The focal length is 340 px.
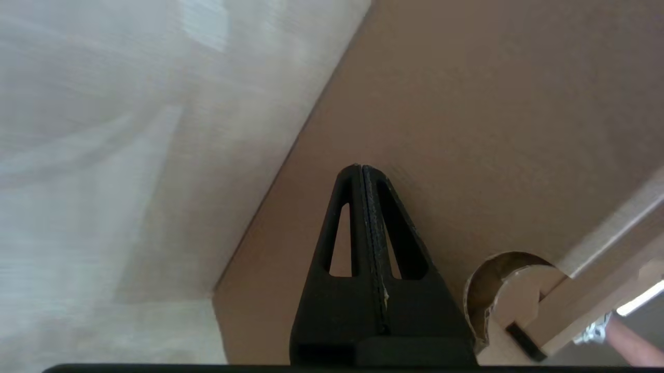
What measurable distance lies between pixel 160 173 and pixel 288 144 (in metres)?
0.069

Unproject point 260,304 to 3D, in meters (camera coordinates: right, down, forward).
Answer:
(-0.042, 0.068, 0.200)

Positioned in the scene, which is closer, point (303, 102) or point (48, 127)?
point (48, 127)

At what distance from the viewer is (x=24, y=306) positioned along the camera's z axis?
17.5 cm

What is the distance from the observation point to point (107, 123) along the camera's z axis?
141 mm

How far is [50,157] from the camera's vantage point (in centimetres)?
13.8

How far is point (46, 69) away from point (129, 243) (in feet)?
0.318

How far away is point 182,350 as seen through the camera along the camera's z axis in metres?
0.271

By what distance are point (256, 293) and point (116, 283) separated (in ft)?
0.264

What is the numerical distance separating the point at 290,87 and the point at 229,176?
6.0 cm

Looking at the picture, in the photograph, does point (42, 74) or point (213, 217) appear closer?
point (42, 74)

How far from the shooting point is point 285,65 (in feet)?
0.538

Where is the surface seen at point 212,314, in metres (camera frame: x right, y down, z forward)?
(-0.092, 0.096, 0.260)

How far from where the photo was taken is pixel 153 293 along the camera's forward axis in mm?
215

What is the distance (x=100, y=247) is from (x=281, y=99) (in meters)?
0.123

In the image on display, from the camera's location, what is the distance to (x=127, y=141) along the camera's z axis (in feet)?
0.491

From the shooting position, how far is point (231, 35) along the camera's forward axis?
0.144 metres

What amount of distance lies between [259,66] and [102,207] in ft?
0.335

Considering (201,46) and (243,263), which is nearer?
(201,46)

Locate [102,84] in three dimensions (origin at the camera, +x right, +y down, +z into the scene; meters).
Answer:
(-0.090, -0.042, 0.131)

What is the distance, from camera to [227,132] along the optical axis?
0.563 ft
